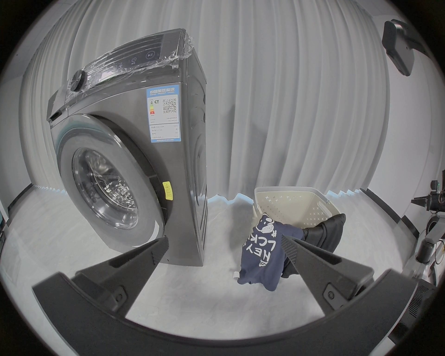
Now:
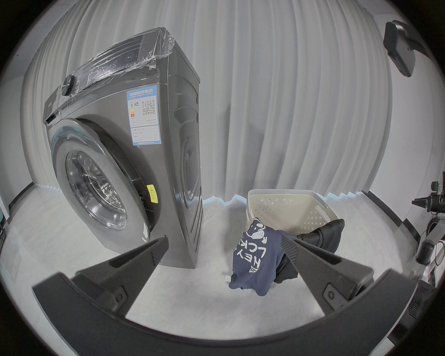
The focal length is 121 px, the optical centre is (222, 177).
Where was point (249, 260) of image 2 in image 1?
[259, 254]
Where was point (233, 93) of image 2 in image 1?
[237, 94]
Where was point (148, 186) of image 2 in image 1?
[164, 183]
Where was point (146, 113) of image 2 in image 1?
[166, 111]
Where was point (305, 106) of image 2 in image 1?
[305, 107]
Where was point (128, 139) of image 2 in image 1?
[146, 136]
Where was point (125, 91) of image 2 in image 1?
[145, 89]
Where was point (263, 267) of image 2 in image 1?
[272, 260]
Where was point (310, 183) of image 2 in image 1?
[311, 182]
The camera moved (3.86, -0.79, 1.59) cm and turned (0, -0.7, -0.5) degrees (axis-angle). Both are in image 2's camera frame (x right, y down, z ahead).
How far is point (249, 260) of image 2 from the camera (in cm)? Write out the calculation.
Match in image 1: (259, 254)
Lens distortion: too large to triangulate
Depth by eye ~ 34.9 cm
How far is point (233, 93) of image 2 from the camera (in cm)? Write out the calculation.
Match in image 1: (237, 94)
Lens distortion: too large to triangulate
Depth by eye ~ 59.5 cm
